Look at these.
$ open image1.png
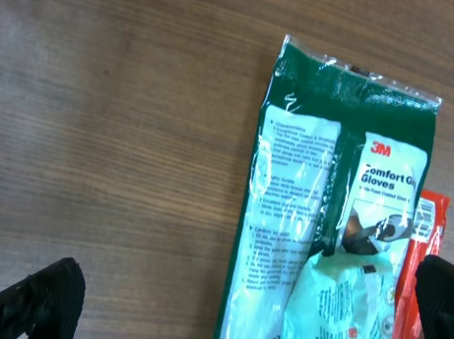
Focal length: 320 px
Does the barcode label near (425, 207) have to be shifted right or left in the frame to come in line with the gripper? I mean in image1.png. left
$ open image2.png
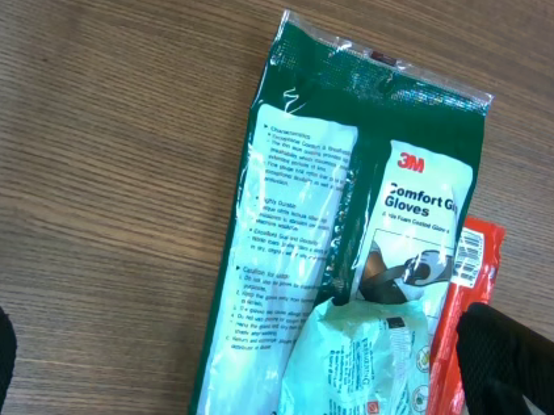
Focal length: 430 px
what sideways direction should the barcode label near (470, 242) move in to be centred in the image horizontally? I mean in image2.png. left
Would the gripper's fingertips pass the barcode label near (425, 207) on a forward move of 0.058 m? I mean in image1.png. no
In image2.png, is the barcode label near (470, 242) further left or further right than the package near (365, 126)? right
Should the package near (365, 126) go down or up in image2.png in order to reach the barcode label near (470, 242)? down
